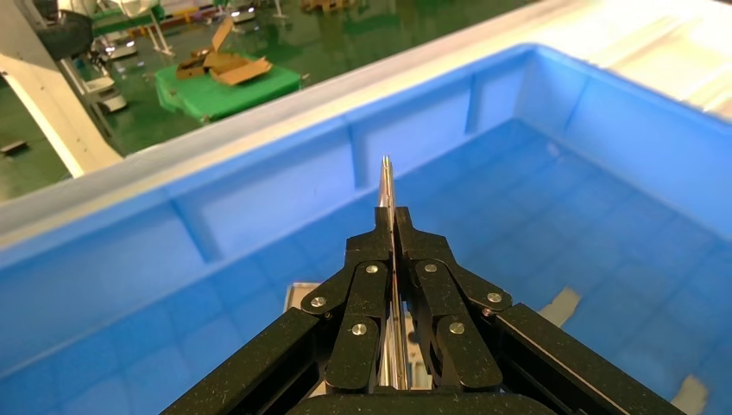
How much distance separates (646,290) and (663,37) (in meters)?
0.49

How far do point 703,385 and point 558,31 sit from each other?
0.55 meters

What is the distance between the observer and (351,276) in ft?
0.39

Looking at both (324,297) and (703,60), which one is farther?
(703,60)

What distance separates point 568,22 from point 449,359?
2.299 feet

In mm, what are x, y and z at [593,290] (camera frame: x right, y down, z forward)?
(157, 54, 258)

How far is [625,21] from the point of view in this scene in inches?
23.32

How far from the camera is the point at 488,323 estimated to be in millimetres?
101

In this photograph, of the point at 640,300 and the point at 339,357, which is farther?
the point at 640,300

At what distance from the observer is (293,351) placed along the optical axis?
0.293 ft

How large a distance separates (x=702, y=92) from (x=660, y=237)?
28.2cm

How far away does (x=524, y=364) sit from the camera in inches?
3.60

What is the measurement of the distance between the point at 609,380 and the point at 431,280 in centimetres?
4.9

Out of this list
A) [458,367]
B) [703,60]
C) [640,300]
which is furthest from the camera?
[703,60]

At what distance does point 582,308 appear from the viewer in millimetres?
248

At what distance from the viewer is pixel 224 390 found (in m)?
0.08

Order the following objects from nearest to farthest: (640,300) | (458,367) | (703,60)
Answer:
1. (458,367)
2. (640,300)
3. (703,60)

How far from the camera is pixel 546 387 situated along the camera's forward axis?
0.285ft

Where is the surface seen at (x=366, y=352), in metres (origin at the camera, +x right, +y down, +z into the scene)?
(0.000, 0.032, 0.086)

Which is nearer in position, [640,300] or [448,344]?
[448,344]

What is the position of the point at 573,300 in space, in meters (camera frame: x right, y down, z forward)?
(0.140, 0.060, 0.252)

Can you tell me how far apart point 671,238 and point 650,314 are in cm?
8.0

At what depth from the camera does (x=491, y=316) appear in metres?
0.10
